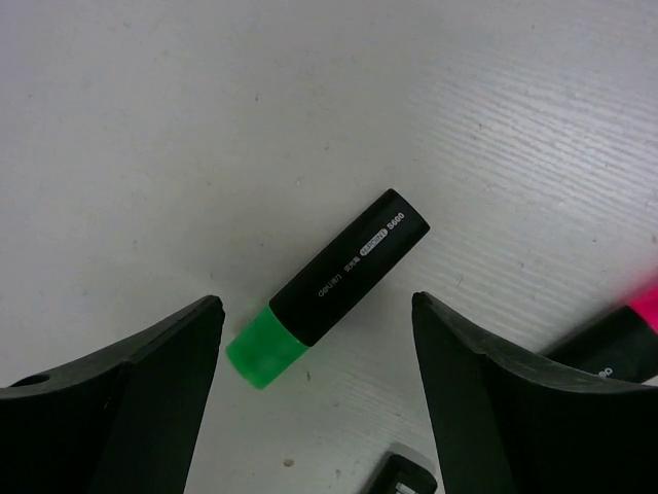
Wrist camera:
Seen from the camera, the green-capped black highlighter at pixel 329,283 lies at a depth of 17.1cm.
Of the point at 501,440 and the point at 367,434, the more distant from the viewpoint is the point at 367,434.
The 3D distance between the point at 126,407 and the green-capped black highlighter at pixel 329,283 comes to 10.0cm.
